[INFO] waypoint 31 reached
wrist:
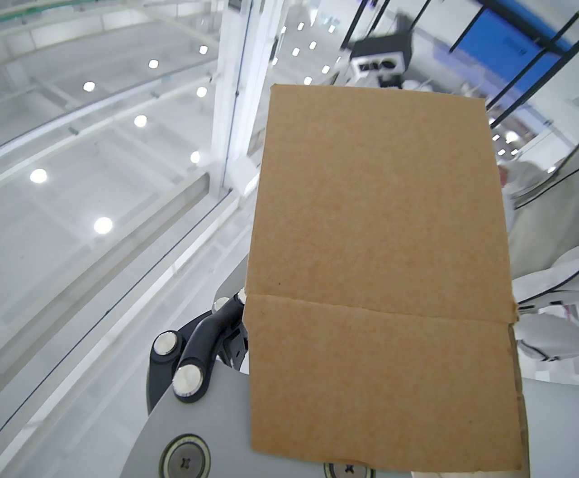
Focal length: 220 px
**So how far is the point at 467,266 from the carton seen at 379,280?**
I'd say 2.3cm.

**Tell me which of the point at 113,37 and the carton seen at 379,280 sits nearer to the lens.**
Going with the carton seen at 379,280.

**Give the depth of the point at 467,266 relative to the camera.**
Depth: 5.1cm.

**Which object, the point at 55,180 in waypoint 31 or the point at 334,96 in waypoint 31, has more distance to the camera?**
The point at 55,180 in waypoint 31 lies farther out.

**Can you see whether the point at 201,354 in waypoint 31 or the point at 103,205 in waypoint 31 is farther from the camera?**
The point at 103,205 in waypoint 31 is more distant.

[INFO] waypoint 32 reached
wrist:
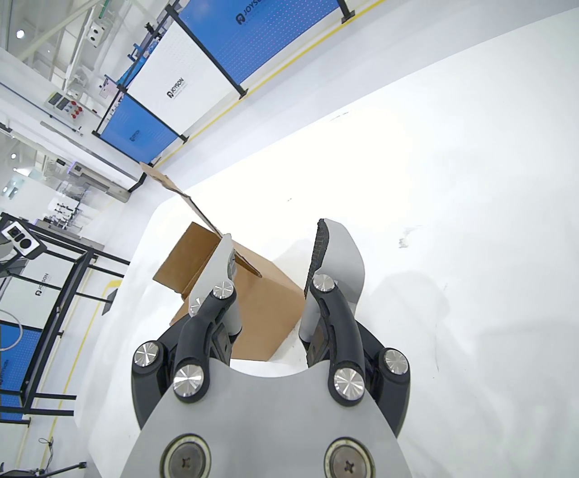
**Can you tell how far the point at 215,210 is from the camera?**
Roughly 43.5cm from the viewpoint.

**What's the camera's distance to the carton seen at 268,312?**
18.4cm from the camera.

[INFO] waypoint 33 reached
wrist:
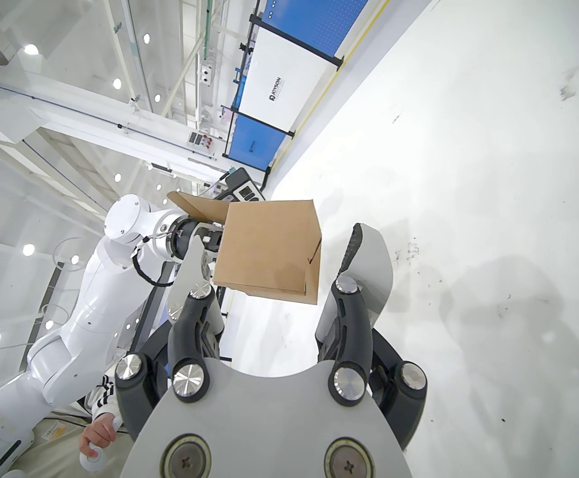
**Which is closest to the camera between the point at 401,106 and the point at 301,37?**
It's the point at 401,106.

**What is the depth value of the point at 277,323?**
Its depth is about 41.5cm.

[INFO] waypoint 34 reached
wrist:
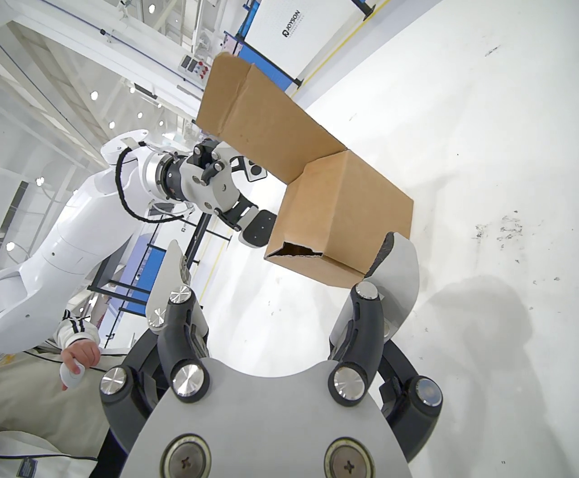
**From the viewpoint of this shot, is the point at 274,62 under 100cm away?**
No

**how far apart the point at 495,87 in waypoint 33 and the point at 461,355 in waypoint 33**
Just about 18.7cm.

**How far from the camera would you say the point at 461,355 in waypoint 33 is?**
11.8cm, roughly.

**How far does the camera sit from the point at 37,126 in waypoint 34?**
Looks like 320.3cm.

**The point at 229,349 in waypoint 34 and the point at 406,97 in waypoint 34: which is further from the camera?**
The more distant is the point at 229,349 in waypoint 34.

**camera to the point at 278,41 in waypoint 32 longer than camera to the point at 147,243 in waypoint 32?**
Yes

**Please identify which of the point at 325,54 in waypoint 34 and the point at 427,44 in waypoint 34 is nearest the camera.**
The point at 427,44 in waypoint 34 is nearer.

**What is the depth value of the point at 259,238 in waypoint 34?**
27.4cm, roughly.

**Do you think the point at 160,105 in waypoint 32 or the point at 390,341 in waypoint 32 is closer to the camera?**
The point at 390,341 in waypoint 32, it seems.

